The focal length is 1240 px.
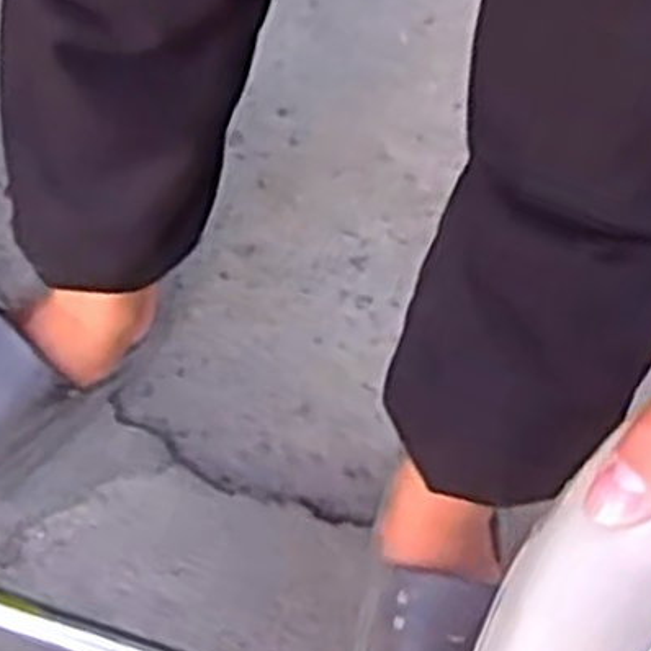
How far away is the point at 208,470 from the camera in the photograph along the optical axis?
998mm

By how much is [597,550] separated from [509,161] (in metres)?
0.339

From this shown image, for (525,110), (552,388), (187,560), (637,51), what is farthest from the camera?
(187,560)

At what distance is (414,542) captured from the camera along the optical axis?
90.0cm

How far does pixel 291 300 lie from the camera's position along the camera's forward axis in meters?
1.098

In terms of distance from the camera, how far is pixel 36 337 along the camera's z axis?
93.3 centimetres

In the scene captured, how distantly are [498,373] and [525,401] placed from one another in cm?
3.0

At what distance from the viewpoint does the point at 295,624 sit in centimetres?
93.3

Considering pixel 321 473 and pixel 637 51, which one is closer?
pixel 637 51

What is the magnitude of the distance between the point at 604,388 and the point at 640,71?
0.234 metres

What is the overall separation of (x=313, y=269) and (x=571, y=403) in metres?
0.398

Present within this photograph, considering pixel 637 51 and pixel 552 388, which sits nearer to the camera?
pixel 637 51

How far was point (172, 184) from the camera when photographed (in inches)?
31.26

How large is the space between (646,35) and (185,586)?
54.8cm

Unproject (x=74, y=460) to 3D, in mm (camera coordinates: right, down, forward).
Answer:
(-202, 109, 977)

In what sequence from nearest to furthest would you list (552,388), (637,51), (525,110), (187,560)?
(637,51) → (525,110) → (552,388) → (187,560)

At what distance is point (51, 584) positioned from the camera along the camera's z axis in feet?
3.014

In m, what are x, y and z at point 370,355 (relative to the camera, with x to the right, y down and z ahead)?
(0.037, 0.027, 1.084)

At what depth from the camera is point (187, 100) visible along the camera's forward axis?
0.747 meters

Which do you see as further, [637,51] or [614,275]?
[614,275]

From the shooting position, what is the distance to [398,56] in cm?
125.5

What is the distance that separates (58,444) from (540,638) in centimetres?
71.1

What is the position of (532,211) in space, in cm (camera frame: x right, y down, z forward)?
(10.0, -5.5, 63.6)
